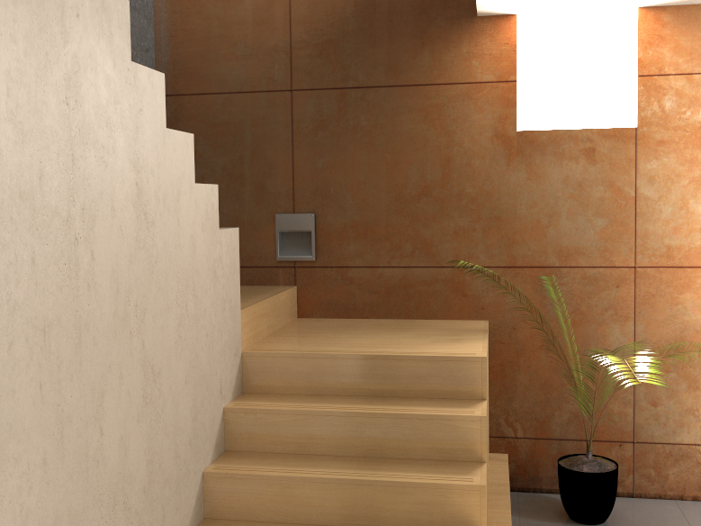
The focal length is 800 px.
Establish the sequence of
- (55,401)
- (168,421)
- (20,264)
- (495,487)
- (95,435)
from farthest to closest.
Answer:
(495,487) → (168,421) → (95,435) → (55,401) → (20,264)

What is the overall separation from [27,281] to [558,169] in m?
2.97

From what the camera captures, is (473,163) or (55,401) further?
(473,163)

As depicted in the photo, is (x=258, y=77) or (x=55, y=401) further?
(x=258, y=77)

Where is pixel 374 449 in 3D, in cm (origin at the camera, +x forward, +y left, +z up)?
(314, -10, -73)

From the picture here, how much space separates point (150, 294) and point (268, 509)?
0.98 metres

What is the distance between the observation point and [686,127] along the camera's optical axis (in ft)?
13.2

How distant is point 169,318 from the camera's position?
2.70 meters

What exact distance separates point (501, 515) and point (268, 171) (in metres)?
2.16

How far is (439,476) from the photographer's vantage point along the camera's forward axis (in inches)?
115

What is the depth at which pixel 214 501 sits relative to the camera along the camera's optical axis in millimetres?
3013

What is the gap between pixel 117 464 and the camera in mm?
2331

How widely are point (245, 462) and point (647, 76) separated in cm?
273

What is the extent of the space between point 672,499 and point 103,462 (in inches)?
123

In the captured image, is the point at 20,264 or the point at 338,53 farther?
the point at 338,53

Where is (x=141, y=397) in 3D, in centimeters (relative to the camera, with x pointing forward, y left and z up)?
(249, 65, -42)

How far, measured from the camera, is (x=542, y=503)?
13.6ft

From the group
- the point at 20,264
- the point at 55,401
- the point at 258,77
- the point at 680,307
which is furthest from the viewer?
the point at 258,77

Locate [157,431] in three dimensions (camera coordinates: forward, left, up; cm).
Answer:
(260, 63, -55)

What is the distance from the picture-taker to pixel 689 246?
13.3ft

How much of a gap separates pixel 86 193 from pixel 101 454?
73 centimetres

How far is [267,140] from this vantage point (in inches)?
173

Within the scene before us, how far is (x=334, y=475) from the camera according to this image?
2955 mm
